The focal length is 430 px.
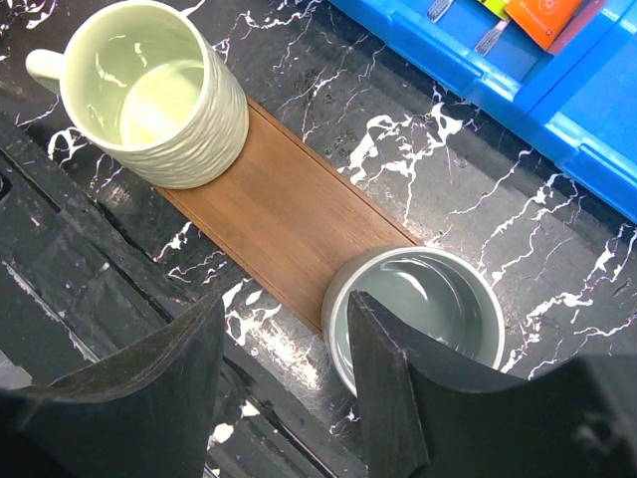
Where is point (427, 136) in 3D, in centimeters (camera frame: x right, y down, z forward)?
(8.6, -8.1, 34.9)

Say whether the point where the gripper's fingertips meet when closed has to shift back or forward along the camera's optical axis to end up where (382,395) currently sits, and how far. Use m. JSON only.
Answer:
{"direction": "back", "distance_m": 0.053}

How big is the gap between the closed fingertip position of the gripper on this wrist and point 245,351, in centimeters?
21.1

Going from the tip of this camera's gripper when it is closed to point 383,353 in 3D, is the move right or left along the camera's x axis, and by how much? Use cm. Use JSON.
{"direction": "right", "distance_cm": 3.1}

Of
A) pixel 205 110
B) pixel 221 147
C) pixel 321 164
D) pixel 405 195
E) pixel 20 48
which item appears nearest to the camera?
pixel 205 110

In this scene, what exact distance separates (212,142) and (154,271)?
13.8cm

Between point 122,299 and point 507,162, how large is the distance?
0.330 metres

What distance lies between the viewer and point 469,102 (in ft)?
1.148

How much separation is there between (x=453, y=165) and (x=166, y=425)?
31.6cm

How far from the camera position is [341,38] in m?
0.358

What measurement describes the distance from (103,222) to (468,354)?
29.5cm

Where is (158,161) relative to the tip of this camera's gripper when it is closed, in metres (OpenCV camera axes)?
(-0.080, -0.066, 0.109)

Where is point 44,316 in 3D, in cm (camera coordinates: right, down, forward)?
(-23.2, 6.5, 34.8)

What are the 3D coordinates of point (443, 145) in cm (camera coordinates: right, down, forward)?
(9.8, -7.4, 34.8)

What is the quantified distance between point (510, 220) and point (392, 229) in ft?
0.319

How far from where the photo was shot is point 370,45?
35.7cm

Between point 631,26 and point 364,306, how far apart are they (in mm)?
230

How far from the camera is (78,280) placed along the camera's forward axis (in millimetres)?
354

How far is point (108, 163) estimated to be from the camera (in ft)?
1.173

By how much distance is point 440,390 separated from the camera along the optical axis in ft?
0.202

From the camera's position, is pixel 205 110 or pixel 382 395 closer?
pixel 382 395

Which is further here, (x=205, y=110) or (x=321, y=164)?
(x=321, y=164)

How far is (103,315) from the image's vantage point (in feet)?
1.149

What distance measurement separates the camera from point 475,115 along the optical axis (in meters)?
0.349

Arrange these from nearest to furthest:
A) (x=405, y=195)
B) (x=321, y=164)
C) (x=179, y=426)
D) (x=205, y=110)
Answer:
(x=179, y=426) → (x=205, y=110) → (x=321, y=164) → (x=405, y=195)

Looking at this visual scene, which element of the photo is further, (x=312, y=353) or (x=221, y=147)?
(x=312, y=353)

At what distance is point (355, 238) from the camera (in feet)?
1.046
